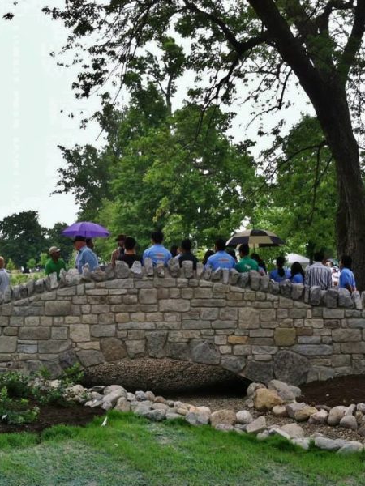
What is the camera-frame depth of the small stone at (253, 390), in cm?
1121.9
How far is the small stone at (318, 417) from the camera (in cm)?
905.5
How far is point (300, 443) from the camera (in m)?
7.484
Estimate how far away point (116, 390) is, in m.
10.000
